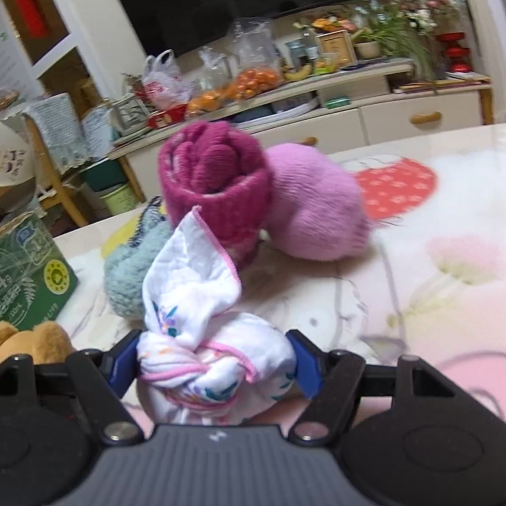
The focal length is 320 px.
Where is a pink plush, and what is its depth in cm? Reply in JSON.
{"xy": [316, 220], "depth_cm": 17.6}
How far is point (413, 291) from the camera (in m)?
0.154
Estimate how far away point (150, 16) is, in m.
1.100
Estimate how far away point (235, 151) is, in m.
0.164
